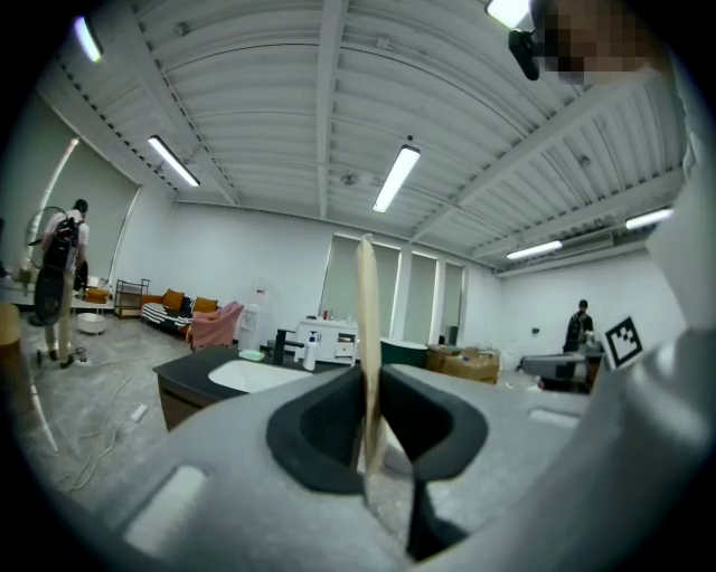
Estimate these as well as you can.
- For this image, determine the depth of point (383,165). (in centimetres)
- ~201.4 centimetres
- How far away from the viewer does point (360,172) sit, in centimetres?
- ~186.9 centimetres
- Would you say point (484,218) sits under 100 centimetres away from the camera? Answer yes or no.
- no
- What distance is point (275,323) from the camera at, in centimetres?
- ~302.8 centimetres
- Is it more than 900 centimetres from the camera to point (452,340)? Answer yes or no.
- no
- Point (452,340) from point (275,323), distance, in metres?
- ~4.220 metres
